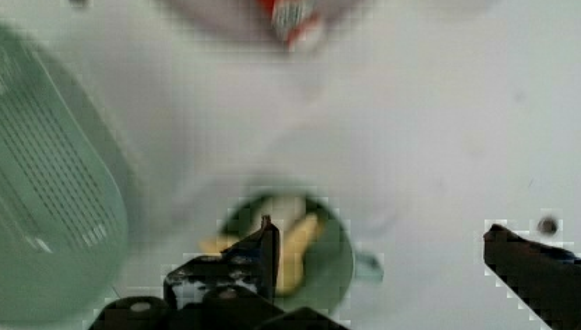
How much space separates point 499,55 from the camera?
0.404m

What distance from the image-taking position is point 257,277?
0.113 m

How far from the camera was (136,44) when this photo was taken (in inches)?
16.38

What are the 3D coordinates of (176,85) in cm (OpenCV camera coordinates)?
(-10.9, -7.6, 41.5)

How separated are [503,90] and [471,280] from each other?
0.180 m

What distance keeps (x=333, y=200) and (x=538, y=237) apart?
0.191m

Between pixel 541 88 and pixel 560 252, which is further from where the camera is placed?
pixel 541 88

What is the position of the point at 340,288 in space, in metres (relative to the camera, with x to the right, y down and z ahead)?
(0.045, 0.113, 0.396)

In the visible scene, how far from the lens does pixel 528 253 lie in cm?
13.7

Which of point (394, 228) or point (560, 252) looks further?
point (394, 228)

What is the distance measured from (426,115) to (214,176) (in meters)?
0.209

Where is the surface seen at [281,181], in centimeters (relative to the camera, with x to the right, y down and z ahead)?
(-0.9, 1.5, 40.7)

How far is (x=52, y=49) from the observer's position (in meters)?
0.418

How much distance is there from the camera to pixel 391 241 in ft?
1.322

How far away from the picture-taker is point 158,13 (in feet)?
1.366

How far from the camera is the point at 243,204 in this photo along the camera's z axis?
16.04 inches

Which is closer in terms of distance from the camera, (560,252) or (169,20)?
(560,252)

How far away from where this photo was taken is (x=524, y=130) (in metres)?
0.400

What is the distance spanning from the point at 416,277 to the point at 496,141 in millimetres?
147

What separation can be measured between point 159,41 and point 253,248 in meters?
0.339

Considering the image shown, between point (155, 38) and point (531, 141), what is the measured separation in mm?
368
